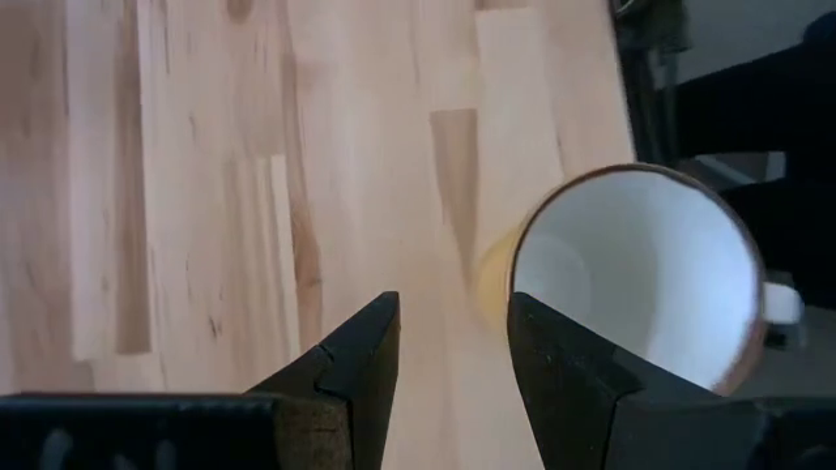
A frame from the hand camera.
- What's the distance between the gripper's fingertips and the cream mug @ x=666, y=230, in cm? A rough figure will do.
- 11 centimeters.
